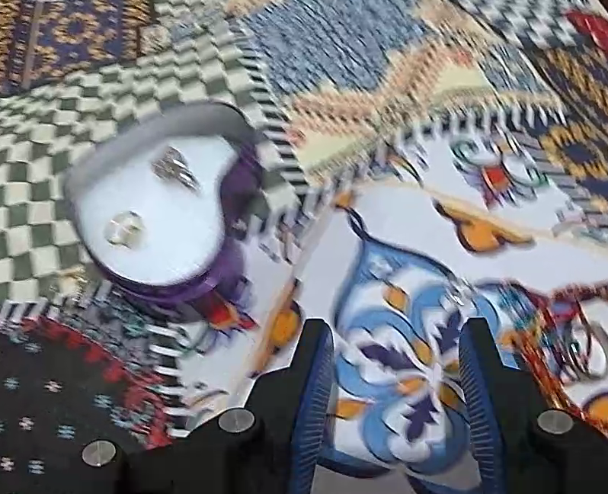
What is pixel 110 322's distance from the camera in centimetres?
20.6

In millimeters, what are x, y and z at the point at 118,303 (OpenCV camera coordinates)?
(-90, 28, 212)

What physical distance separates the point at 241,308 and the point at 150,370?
0.050 metres

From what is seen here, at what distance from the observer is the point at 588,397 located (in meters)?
0.131

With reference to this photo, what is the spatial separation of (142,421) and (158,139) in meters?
0.132

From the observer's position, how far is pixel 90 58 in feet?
1.090

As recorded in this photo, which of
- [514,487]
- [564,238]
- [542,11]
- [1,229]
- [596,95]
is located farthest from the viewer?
[542,11]

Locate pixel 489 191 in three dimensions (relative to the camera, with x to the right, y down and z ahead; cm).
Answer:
(8.0, -2.4, 19.2)

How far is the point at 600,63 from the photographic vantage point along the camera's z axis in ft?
0.910

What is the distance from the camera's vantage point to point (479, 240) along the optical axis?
0.577 ft

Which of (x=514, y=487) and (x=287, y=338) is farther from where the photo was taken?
(x=287, y=338)

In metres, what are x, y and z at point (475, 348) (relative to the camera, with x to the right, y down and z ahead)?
(0.039, 0.024, 0.102)

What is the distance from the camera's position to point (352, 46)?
28.0 centimetres

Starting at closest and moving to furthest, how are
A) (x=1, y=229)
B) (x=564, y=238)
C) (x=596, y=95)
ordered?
(x=564, y=238) → (x=1, y=229) → (x=596, y=95)

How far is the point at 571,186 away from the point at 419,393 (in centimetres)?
12.6

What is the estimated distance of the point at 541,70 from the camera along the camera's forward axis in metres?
0.263

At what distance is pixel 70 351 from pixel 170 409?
2.32 inches

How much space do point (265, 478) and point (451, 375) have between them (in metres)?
0.094

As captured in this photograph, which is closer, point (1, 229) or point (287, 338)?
point (287, 338)

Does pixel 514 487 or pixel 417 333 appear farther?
pixel 417 333

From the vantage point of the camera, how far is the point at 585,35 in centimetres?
29.9

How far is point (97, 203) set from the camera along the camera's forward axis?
0.213 m

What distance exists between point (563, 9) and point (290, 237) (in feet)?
1.052
